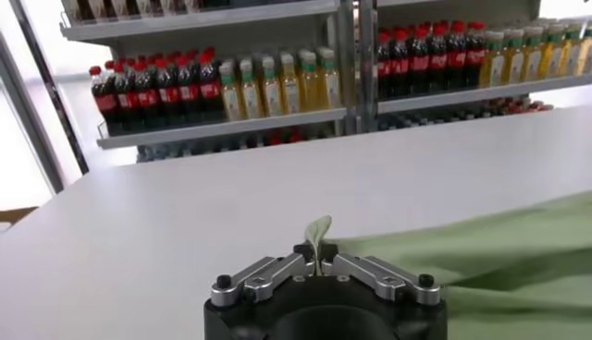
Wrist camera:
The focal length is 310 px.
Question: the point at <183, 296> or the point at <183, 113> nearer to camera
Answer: the point at <183, 296>

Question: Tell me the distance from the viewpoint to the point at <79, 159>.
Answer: approximately 99.7 cm

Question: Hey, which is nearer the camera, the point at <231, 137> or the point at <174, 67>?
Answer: the point at <174, 67>

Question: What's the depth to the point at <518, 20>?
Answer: approximately 138.0 cm

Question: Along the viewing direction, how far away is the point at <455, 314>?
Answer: approximately 23.9 cm

